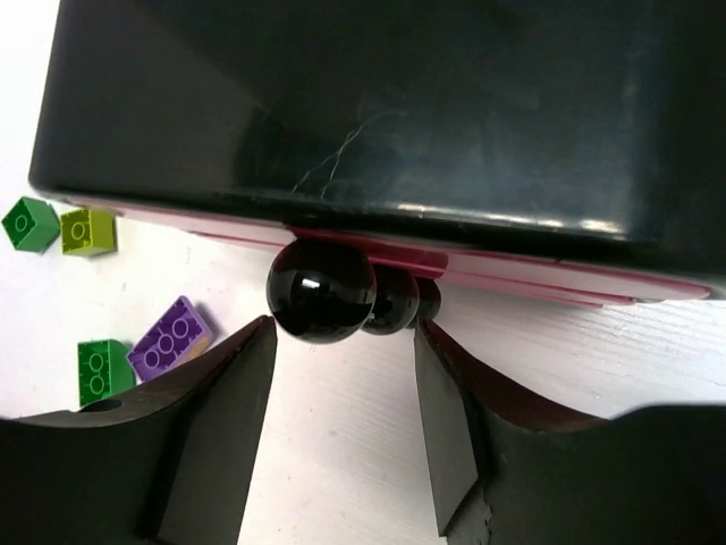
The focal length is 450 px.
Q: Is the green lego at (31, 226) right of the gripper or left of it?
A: left
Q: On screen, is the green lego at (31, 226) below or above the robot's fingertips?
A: above
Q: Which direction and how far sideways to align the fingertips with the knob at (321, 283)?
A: left 0.004 m
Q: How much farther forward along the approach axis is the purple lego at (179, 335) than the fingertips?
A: roughly 0.076 m
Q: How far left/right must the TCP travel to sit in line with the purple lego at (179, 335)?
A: left 0.118 m
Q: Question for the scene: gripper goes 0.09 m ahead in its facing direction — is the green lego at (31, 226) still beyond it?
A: yes
